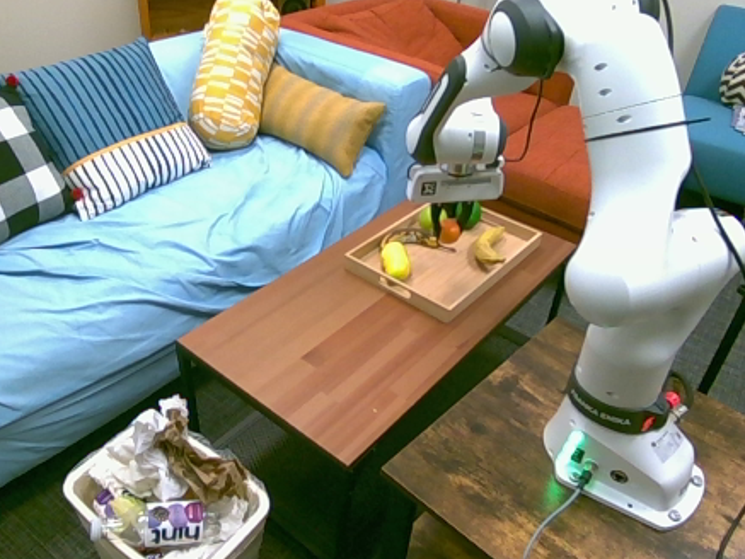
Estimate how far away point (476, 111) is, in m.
1.228
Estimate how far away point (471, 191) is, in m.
1.404
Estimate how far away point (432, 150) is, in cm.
120.5
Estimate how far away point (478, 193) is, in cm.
140.9
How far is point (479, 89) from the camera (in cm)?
106.0
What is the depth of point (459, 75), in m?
1.064
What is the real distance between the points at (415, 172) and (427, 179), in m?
0.029
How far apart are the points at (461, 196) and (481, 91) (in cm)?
37.1
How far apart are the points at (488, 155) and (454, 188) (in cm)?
17.1
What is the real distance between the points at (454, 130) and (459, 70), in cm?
15.6
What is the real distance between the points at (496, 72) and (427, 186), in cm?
38.3
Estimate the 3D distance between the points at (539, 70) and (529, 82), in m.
0.029
